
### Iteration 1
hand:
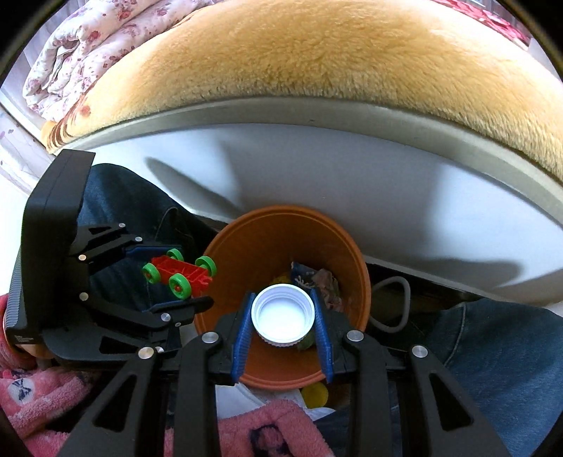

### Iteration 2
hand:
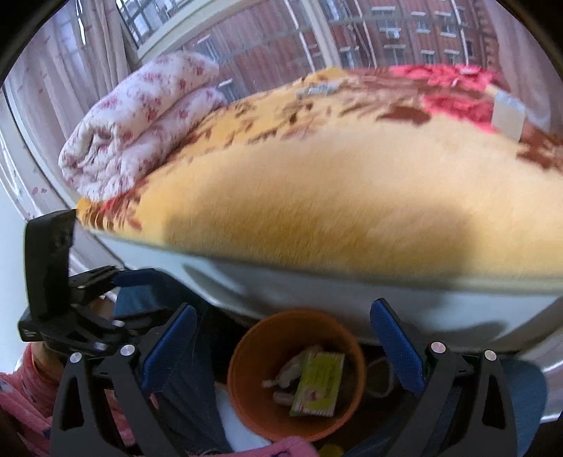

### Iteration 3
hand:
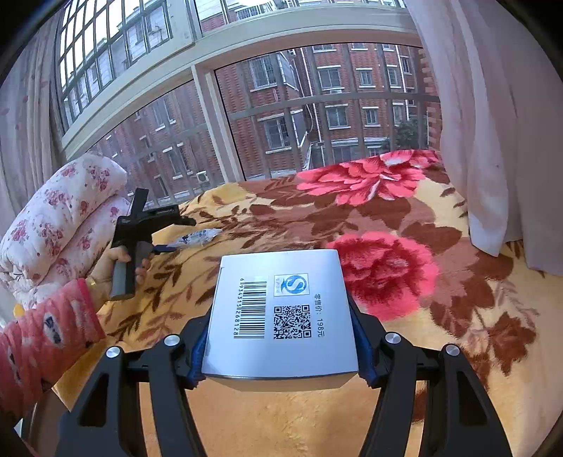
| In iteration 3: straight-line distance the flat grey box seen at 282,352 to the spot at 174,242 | 18 in |
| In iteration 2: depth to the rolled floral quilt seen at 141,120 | 16 in |
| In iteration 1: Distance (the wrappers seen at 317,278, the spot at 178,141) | 14 in |
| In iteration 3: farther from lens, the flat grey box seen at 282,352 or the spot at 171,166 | The spot at 171,166 |
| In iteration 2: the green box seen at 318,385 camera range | 15 in |
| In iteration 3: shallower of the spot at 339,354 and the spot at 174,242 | The spot at 339,354 |
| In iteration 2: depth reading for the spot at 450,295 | 8 in |
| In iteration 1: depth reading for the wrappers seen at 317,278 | 17 in |
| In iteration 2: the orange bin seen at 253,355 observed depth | 15 in |
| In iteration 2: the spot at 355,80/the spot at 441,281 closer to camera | The spot at 441,281 |
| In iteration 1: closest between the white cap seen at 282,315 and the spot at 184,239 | The white cap seen at 282,315 |
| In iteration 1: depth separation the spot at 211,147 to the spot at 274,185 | 2 in |
